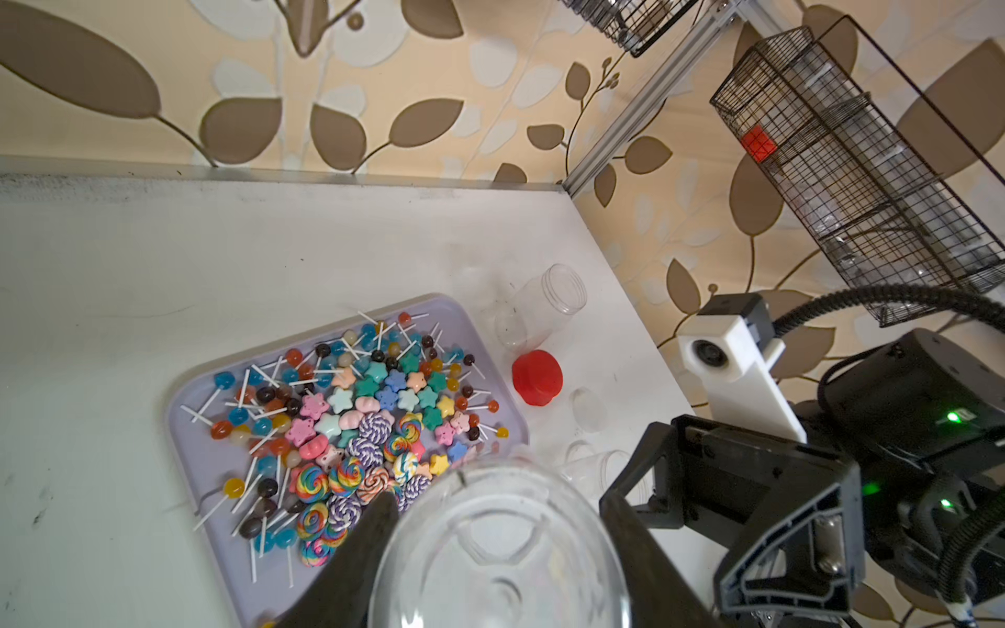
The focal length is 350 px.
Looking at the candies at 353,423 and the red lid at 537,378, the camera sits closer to the candies.
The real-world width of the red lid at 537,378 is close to 7.1 cm.
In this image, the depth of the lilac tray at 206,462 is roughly 28.3 cm.
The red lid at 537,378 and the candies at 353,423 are 23.6 cm apart.
